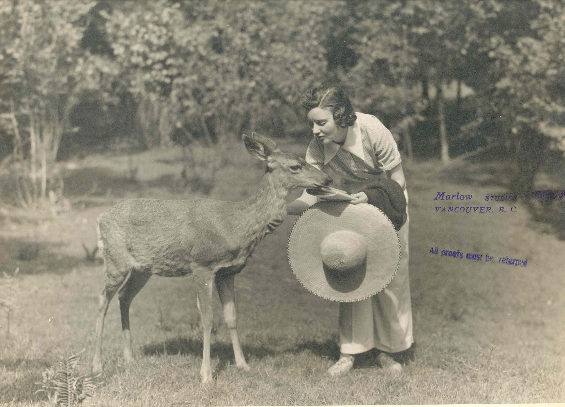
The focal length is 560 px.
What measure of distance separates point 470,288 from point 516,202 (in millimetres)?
1785

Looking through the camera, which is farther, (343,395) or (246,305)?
(246,305)

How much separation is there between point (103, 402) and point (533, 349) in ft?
15.1

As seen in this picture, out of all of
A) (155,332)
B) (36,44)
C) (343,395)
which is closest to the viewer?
(343,395)

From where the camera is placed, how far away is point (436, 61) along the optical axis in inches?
322

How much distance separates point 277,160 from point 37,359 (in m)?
3.01

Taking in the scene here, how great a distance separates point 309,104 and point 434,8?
4.39 metres

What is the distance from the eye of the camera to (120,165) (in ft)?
25.9

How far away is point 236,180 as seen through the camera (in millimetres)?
7672

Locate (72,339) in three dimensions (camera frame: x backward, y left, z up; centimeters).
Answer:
(-575, 214, -139)

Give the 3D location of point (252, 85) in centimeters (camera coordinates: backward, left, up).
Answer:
(-771, 41, 162)

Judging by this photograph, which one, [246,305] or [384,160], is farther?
[246,305]

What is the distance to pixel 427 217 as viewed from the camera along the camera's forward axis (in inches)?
316

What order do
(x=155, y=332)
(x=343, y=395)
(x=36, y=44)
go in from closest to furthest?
(x=343, y=395) < (x=155, y=332) < (x=36, y=44)

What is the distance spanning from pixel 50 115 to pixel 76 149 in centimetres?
58

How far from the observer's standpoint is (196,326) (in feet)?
20.0

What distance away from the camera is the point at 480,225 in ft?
26.6

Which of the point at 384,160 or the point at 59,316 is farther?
the point at 59,316

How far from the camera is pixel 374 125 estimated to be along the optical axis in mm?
4746

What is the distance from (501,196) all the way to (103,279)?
18.6 feet

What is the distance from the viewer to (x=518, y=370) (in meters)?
5.25

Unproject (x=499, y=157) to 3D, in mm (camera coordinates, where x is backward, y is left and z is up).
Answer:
(-8375, -3225, 687)

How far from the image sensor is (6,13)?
23.5 ft
